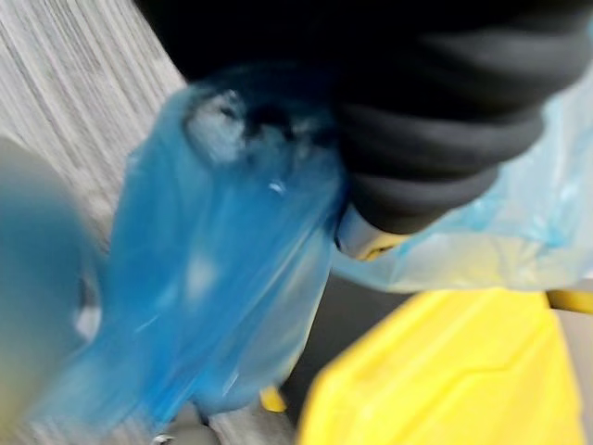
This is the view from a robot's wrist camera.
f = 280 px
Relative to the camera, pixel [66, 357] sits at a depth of 10.4 cm.
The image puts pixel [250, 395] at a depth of 14.8 cm.
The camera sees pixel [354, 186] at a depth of 7.0 cm.
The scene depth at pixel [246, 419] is 59.2 cm.
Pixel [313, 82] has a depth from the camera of 7.2 cm.
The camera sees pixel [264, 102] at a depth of 7.9 cm.
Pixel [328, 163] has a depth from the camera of 8.2 cm.
